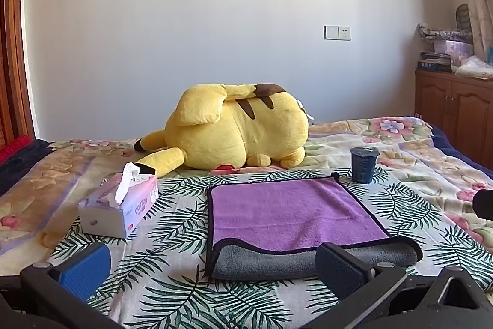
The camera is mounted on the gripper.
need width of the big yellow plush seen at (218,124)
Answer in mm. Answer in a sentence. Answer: Edge to edge, the big yellow plush seen at (218,124) spans 212 millimetres.
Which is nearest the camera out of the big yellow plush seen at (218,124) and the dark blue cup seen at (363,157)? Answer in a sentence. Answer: Of the big yellow plush seen at (218,124) and the dark blue cup seen at (363,157), the camera is closer to the dark blue cup.
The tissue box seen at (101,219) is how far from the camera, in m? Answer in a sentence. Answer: The estimated depth of the tissue box seen at (101,219) from the camera is 0.48 metres.
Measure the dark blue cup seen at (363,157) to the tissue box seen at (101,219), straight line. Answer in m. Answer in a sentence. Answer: In the real scene, the dark blue cup seen at (363,157) and the tissue box seen at (101,219) are separated by 0.52 metres, point to point.
